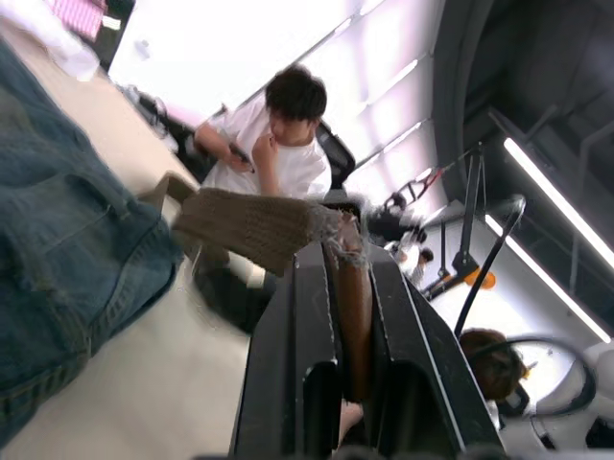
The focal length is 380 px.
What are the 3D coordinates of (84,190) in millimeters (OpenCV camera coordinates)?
(-180, -30, 304)

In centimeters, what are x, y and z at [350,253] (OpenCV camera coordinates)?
(0.9, 0.5, 7.6)

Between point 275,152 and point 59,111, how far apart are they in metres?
1.063

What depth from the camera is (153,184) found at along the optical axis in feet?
1.561

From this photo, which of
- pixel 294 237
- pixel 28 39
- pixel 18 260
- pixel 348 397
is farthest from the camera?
pixel 28 39

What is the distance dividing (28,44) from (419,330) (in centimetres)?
54.6

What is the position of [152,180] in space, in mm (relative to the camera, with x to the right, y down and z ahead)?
(-198, -60, 483)

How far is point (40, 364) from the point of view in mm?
155

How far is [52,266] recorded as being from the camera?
196mm

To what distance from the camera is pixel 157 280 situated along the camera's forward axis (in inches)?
11.45

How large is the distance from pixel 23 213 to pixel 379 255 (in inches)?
8.49

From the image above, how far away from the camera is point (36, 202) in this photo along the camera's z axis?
0.238 meters

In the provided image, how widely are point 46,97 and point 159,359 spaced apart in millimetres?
292

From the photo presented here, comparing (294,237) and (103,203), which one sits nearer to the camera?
(294,237)

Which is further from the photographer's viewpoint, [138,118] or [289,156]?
[289,156]

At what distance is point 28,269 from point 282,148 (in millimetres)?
1319

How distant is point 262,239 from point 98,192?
0.746 feet

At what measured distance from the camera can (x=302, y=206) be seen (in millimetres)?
136

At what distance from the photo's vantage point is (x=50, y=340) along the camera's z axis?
16.5 cm

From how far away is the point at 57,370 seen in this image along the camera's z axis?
15.9 centimetres

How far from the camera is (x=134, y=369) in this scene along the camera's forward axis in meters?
0.241

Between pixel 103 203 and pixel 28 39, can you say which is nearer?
pixel 103 203

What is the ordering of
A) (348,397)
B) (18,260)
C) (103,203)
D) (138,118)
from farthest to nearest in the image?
(138,118)
(103,203)
(18,260)
(348,397)
